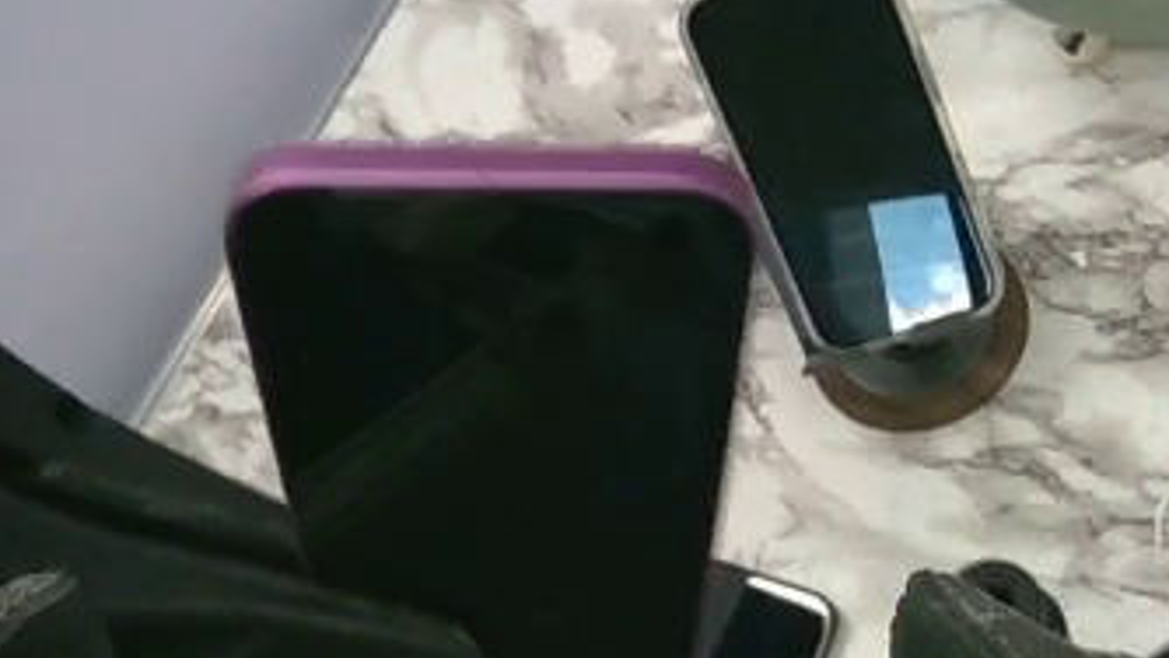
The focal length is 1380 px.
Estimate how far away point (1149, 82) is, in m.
0.581
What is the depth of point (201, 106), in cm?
83.4
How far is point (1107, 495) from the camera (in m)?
0.523
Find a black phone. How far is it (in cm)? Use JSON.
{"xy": [806, 61], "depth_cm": 48.0}
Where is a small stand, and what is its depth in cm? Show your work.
Position in the image: (925, 386)
Endpoints: (847, 416), (1027, 314)
Size in pixels = √((1027 - 847)² + (416 - 314)²) = 207 px
Actual size ≈ 8.4 cm
Distance = focal length × actual size / size in pixels = 1380 × 8.4 / 207 = 56.0 cm
